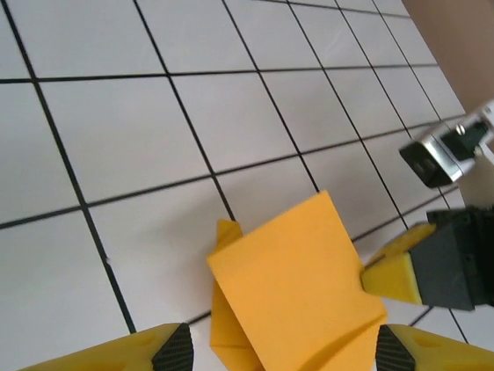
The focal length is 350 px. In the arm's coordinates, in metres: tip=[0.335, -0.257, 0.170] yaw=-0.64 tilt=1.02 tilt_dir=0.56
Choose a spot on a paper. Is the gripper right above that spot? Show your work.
Paper: at (290, 290)
Spot straight below the gripper: (152, 364)
Offset right in the picture ≈ 0.069 m
Offset up in the picture ≈ 0.044 m
Picture right, in the arm's axes = (cos(yaw), sin(yaw)) = (cos(-0.64), sin(-0.64)) = (0.802, -0.597)
Picture up, in the arm's axes = (-sin(yaw), cos(yaw)) = (0.597, 0.802)
Move = offset right × picture right + offset up × picture up = 0.069 × (0.802, -0.597) + 0.044 × (0.597, 0.802) = (0.082, -0.006) m
New position = tip + move = (0.335, -0.257) + (0.082, -0.006) = (0.417, -0.263) m
Distance to move = √(0.082² + (-0.006)²) = 0.082 m
Lined up (within 0.02 m)? 0.082 ≥ 0.02, so no
